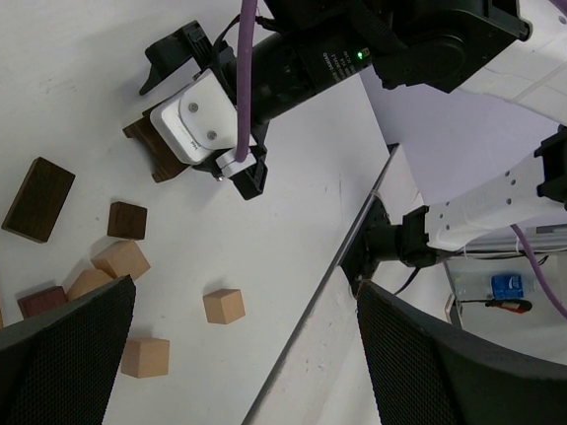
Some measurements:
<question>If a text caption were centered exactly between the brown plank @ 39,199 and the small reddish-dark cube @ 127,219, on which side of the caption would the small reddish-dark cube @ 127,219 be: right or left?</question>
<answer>Right.</answer>
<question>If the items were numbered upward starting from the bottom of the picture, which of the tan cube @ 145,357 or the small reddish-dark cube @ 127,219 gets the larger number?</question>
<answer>The small reddish-dark cube.</answer>
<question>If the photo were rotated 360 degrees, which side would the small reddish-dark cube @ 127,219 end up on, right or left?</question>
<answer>Left.</answer>
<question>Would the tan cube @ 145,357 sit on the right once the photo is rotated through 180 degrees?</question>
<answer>Yes.</answer>
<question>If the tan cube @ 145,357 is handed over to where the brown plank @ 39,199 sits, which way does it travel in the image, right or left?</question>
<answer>Left.</answer>
